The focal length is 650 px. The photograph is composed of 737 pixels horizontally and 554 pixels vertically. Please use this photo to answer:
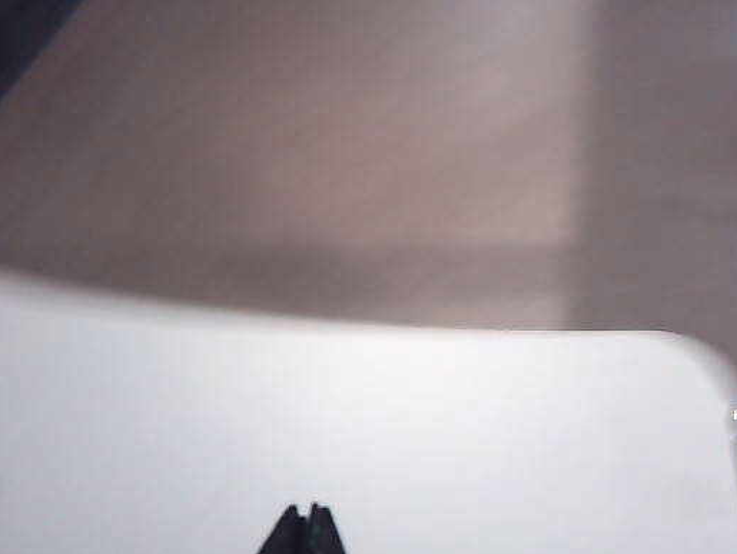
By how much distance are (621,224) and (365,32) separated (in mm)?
895

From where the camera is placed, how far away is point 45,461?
0.395 m

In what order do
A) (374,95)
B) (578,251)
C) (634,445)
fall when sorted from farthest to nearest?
(374,95) > (578,251) > (634,445)

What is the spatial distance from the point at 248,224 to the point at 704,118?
3.596ft

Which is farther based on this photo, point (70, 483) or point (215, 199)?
point (215, 199)

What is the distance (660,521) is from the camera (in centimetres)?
35.6

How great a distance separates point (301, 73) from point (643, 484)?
1541mm

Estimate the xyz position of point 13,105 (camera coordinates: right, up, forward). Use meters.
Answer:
(-0.921, 0.446, 1.707)

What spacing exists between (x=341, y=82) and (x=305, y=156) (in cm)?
27.6

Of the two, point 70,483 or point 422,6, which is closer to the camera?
point 70,483

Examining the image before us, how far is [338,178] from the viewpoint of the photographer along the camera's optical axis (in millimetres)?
1501

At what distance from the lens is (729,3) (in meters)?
1.792

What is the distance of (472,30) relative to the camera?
1.787 meters

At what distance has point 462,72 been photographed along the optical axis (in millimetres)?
1691

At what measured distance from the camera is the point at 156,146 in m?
1.591

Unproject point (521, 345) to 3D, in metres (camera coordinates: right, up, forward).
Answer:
(0.100, -0.045, 0.426)

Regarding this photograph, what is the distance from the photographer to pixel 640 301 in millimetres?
1259

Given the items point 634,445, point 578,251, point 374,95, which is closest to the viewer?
point 634,445

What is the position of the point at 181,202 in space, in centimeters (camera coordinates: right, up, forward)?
(-42.5, 16.9, 148.1)

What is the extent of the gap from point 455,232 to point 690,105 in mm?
694

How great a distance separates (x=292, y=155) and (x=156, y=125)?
0.370 m

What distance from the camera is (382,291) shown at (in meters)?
1.306

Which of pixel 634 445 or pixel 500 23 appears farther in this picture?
pixel 500 23
